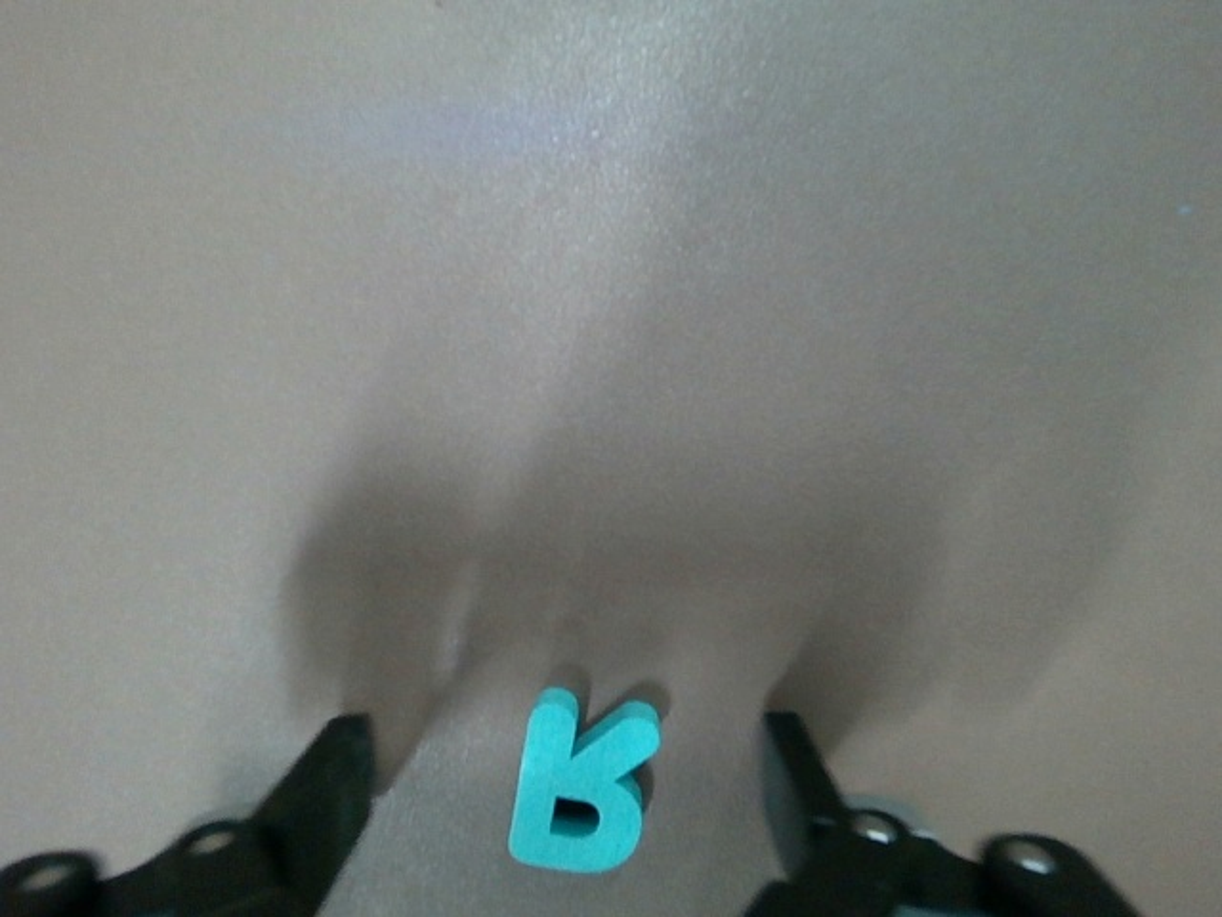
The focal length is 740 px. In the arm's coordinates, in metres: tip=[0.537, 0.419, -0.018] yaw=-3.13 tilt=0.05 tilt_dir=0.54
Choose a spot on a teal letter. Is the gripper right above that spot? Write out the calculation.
Teal letter: pixel (579, 812)
Where the gripper would land: (566, 730)
Error right in the picture ~ 0.004 m
Error up in the picture ~ -0.010 m
Picture right, in the arm's axes = (cos(yaw), sin(yaw)) = (cos(-3.13), sin(-3.13)) = (-1.000, -0.012)
Picture up, in the arm's axes = (-sin(yaw), cos(yaw)) = (0.012, -1.000)
Move = error right * picture right + error up * picture up = 0.004 * (-1.000, -0.012) + (-0.010) * (0.012, -1.000) = (-0.004, 0.010) m
Target = tip + move = (0.537, 0.419) + (-0.004, 0.010) = (0.533, 0.429) m
Length of the move = sqrt((-0.004)**2 + 0.010**2) = 0.011 m
Lined up (within 0.02 m)? 0.011 < 0.02, so yes
